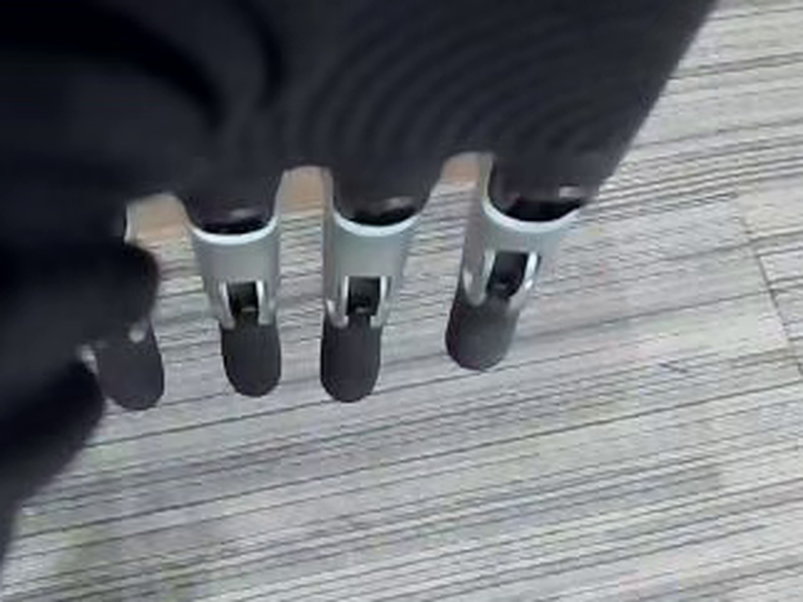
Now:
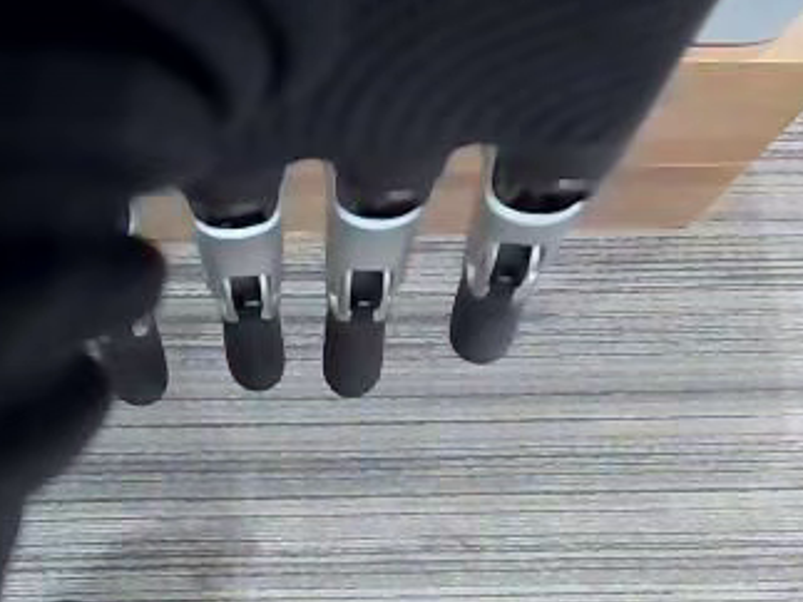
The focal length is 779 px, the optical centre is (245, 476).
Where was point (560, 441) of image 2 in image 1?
[429, 405]
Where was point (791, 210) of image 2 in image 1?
hidden
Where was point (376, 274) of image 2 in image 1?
on the gripper
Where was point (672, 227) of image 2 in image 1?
hidden
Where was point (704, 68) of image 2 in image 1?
hidden
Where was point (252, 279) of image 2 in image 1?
on the gripper
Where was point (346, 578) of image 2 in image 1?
[243, 579]
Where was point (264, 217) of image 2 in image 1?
on the gripper
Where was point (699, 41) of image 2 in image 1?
out of view
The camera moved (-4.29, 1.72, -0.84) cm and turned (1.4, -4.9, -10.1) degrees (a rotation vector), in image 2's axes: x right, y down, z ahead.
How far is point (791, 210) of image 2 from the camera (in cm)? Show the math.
Match in image 1: hidden, so can't triangulate
Depth ≈ 69.1 cm
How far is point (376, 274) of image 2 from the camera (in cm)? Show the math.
Match in image 1: it moves with the camera, so can't triangulate
Depth ≈ 15.7 cm
